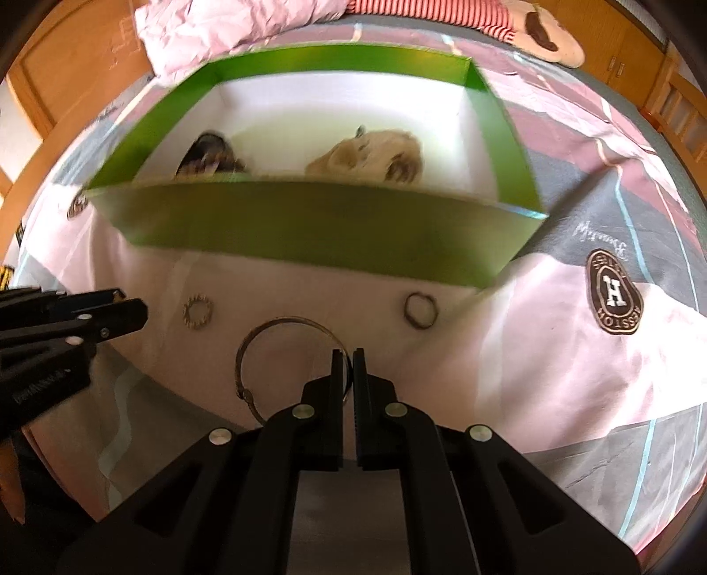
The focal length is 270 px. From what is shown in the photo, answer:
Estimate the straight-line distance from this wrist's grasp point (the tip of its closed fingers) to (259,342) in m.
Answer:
0.055

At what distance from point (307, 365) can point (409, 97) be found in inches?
10.37

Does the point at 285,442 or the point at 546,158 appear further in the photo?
the point at 546,158

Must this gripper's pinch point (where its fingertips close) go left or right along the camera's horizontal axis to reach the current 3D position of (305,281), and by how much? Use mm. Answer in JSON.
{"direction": "left", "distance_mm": 27}

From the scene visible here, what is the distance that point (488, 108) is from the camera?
145 millimetres

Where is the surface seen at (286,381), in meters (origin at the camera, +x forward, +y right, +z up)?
(0.138, -0.033, -0.050)

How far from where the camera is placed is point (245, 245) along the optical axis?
155 millimetres

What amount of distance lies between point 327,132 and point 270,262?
0.139 m

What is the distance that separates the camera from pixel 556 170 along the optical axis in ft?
0.662

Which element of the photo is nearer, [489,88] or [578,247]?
[489,88]

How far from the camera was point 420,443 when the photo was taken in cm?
6.1

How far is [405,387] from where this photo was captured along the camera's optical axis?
0.440 ft

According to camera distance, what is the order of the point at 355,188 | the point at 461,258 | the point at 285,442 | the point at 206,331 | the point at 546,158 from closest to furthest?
the point at 285,442 < the point at 355,188 < the point at 461,258 < the point at 206,331 < the point at 546,158

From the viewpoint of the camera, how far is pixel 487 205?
3.58 inches

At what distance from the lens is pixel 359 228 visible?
0.122 m

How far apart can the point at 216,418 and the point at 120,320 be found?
77 millimetres

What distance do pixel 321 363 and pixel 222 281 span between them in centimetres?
8.4

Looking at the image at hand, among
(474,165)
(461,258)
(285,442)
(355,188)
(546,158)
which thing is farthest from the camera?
(546,158)

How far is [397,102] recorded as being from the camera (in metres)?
0.232

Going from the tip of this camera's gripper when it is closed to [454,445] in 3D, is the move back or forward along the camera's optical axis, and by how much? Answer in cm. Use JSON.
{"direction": "back", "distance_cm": 6.2}

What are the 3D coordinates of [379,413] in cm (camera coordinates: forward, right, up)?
(7.9, 1.0, -3.9)

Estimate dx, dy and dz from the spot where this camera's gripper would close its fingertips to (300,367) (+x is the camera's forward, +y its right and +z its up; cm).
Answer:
(1.1, -2.7, -0.6)

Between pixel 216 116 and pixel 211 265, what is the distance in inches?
8.24

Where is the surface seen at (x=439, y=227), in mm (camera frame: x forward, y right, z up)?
(110, 38, 26)

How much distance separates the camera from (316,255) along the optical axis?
152 millimetres

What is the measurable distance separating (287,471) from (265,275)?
127 millimetres

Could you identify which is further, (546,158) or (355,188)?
(546,158)
